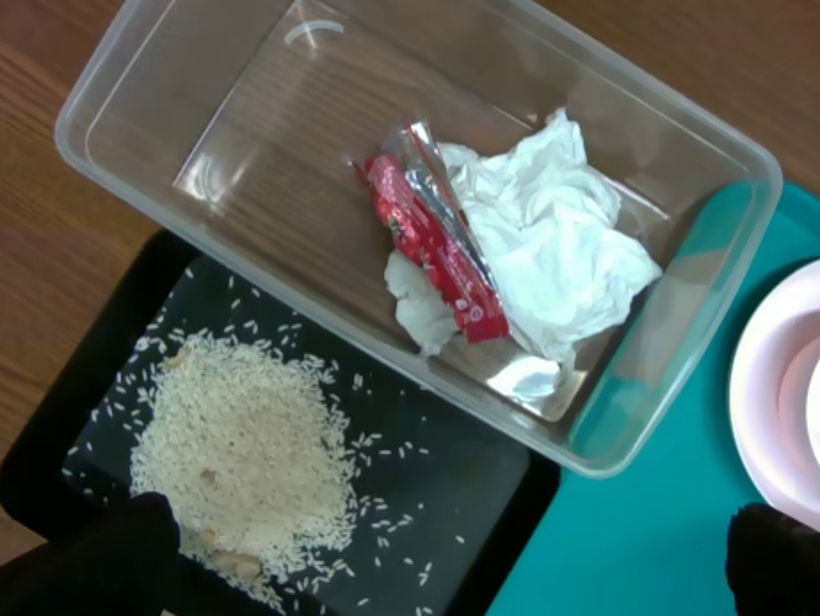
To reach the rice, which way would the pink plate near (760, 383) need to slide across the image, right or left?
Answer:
Left
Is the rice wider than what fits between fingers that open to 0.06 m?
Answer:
Yep
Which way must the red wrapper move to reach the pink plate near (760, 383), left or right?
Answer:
Right
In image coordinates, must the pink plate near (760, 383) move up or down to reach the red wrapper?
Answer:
Up
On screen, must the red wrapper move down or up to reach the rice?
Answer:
Down
